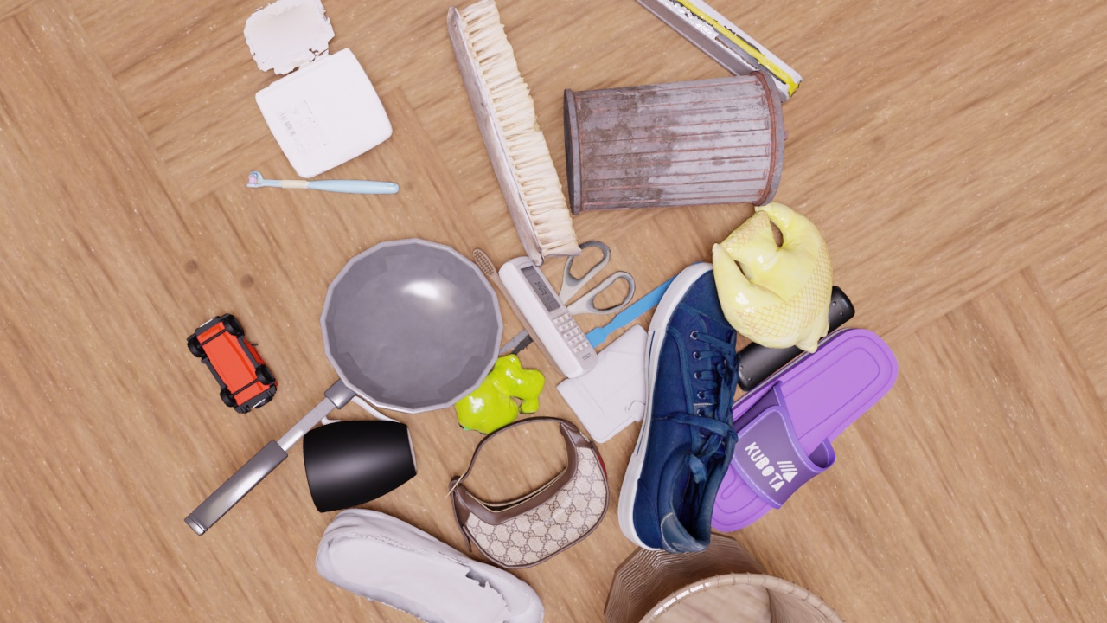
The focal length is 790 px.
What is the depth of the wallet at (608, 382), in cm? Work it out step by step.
Edge pixels: (564, 400), (647, 335)
Real size ≈ 11.1 cm
Apparent size = sqrt((647 - 564)^2 + (400 - 335)^2) = 105 px
Distance = focal length * real size / apparent size = 790 * 11.1 / 105 = 83.5 cm
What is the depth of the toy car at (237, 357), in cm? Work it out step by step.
Edge pixels: (204, 322), (260, 407)
Real size ≈ 10.3 cm
Apparent size = sqrt((260 - 204)^2 + (407 - 322)^2) = 102 px
Distance = focal length * real size / apparent size = 790 * 10.3 / 102 = 79.8 cm
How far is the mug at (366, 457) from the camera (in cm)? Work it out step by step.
Edge pixels: (305, 470), (413, 448)
Real size ≈ 11.2 cm
Apparent size = sqrt((413 - 305)^2 + (470 - 448)^2) = 110 px
Distance = focal length * real size / apparent size = 790 * 11.2 / 110 = 80.4 cm
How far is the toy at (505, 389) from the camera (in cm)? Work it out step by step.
Edge pixels: (533, 369), (475, 431)
Real size ≈ 8.9 cm
Apparent size = sqrt((533 - 475)^2 + (431 - 369)^2) = 85 px
Distance = focal length * real size / apparent size = 790 * 8.9 / 85 = 82.7 cm
